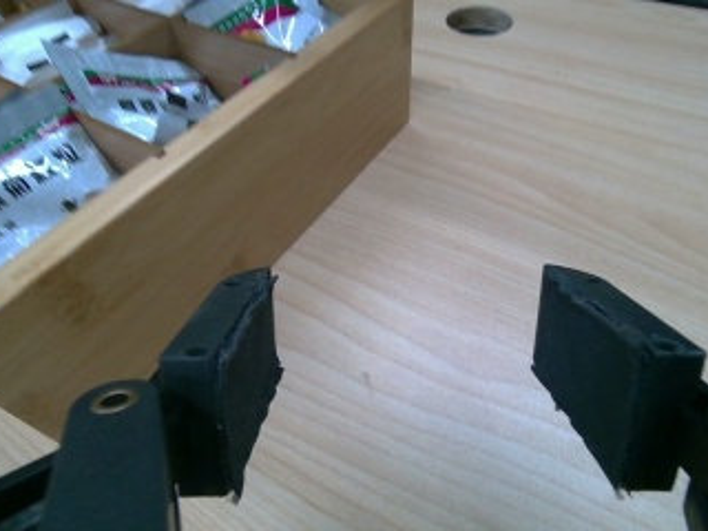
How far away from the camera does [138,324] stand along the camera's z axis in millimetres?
164

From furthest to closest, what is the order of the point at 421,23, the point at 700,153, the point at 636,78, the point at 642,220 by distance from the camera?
the point at 421,23 → the point at 636,78 → the point at 700,153 → the point at 642,220

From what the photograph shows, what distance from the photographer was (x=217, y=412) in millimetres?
68

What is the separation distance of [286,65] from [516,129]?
5.78 inches

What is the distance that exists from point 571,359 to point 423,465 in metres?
0.094

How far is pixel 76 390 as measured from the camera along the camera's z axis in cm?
15.2

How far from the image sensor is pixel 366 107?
0.235 m

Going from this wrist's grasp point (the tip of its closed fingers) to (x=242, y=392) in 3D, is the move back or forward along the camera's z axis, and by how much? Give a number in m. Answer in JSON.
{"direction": "back", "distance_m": 0.036}

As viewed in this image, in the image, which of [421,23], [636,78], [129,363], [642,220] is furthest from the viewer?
[421,23]

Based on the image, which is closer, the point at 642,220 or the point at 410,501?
the point at 410,501

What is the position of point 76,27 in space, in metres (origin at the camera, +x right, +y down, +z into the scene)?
(-0.136, -0.117, 0.237)

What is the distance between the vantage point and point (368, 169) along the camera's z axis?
0.258 m

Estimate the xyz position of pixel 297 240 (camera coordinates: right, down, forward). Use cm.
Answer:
(-2.6, -1.2, 22.9)

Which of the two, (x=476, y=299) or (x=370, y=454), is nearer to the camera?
(x=370, y=454)

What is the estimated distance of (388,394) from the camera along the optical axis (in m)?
0.179

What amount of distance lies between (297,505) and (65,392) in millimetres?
81

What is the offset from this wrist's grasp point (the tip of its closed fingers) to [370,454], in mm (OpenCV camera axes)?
(-6, 59, 53)

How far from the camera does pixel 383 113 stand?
0.253 meters

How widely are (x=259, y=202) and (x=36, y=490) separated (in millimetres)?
142

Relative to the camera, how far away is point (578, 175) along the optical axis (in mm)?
245

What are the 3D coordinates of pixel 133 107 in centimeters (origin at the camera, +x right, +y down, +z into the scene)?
(-8.7, -6.3, 19.2)

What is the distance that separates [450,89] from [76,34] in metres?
0.207

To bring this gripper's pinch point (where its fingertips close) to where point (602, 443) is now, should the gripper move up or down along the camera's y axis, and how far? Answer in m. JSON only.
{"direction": "down", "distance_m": 0.022}

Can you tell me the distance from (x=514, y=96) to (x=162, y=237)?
23.1cm

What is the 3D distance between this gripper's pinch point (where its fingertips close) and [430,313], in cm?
9.0

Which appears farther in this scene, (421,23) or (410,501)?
(421,23)

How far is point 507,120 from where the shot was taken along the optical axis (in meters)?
0.278
